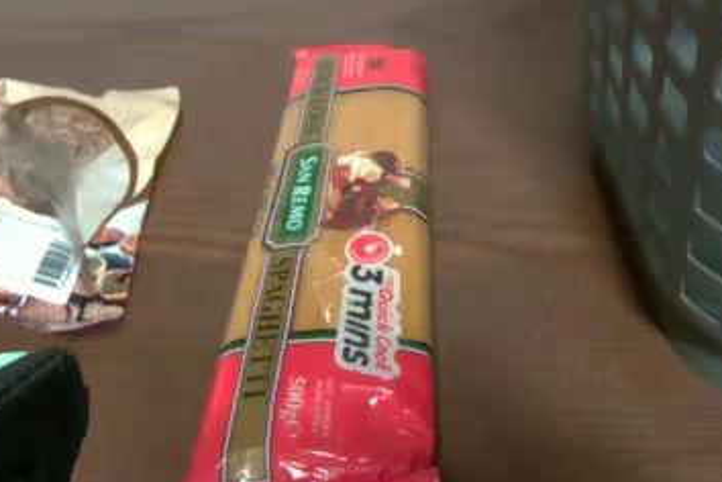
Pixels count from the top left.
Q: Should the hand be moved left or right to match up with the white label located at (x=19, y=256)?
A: Left
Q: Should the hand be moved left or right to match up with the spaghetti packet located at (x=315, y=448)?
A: Left
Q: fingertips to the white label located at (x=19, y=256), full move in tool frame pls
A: Left: 177 mm / down: 106 mm / forward: 183 mm
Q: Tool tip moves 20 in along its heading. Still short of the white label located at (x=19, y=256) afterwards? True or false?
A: False
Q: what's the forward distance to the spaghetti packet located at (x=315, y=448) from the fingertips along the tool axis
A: Roughly 85 mm
